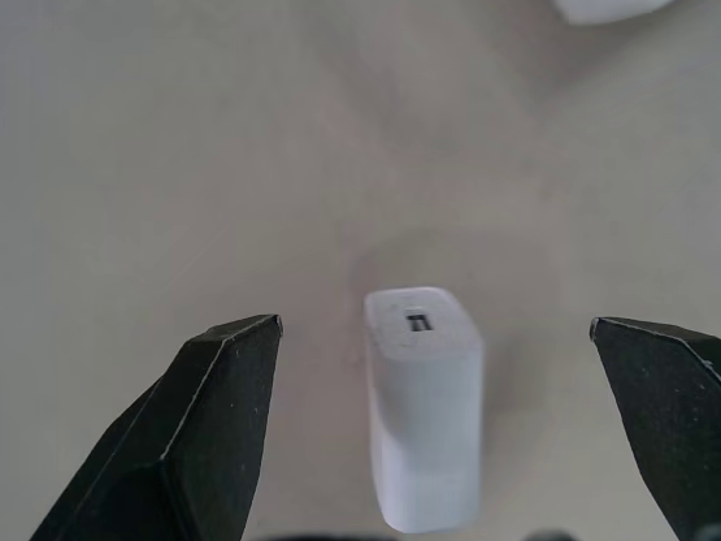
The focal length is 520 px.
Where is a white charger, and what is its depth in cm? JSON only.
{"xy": [426, 422], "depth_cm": 10.6}
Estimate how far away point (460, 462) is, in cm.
11.5
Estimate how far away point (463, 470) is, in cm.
11.7
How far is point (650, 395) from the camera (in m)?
0.085
